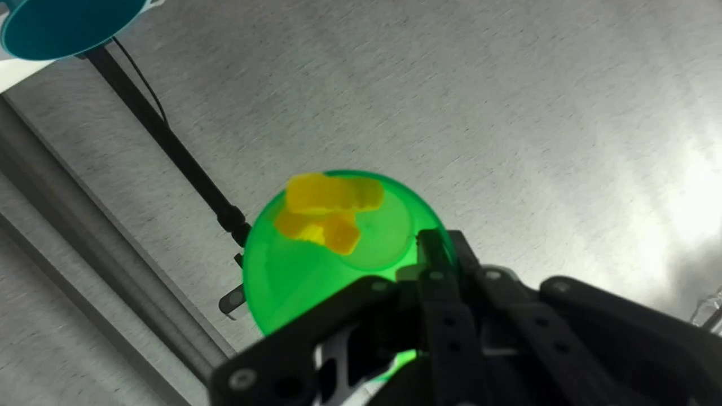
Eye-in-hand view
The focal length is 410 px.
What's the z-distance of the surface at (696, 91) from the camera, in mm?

1444

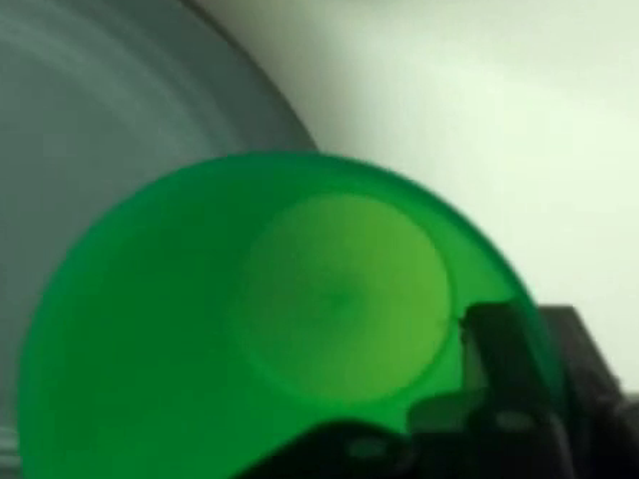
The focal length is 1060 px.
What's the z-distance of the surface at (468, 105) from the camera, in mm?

289

